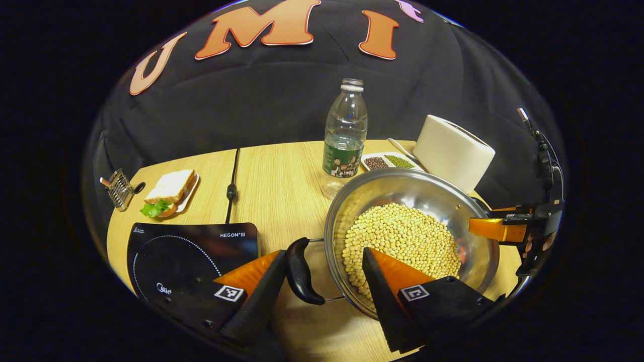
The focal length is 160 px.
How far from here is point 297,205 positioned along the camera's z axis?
0.285 metres

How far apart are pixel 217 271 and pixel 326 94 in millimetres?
532

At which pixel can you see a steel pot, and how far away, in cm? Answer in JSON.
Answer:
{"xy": [402, 188], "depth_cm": 25.1}

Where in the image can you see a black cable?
(231,190)

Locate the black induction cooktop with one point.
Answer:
(186,252)

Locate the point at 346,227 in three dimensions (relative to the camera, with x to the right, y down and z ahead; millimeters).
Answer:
(34, 71, 216)

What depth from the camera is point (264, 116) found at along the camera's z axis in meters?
0.450

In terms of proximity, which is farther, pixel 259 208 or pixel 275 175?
pixel 275 175

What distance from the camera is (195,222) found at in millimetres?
221

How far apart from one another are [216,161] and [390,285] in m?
0.483

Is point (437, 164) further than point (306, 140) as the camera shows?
No

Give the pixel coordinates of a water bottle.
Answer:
(345, 135)

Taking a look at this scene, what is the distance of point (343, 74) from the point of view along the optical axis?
366 millimetres

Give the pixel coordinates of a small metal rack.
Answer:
(119, 188)

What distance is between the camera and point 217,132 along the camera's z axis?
17.29 inches

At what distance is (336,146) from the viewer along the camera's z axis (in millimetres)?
242

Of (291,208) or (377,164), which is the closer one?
(291,208)

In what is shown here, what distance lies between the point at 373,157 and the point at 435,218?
8.78 inches

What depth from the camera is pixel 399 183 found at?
9.63 inches

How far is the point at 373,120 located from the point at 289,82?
12.21 inches

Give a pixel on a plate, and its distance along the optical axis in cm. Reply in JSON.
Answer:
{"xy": [186, 199], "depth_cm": 24.3}

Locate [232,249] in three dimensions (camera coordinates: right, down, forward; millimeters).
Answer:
(-105, 89, 152)

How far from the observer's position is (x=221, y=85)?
1.076ft
